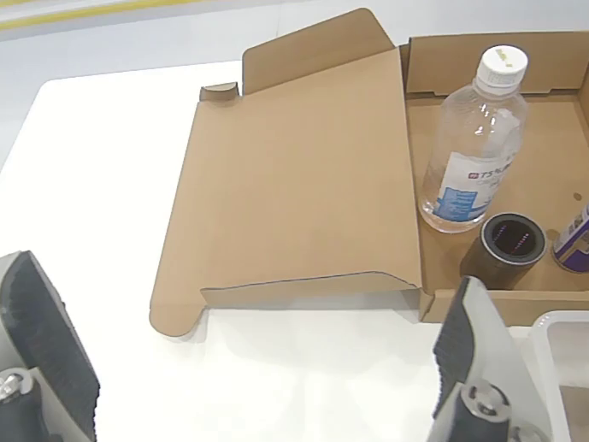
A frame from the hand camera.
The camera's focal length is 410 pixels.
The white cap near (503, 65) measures 1.2 in across.
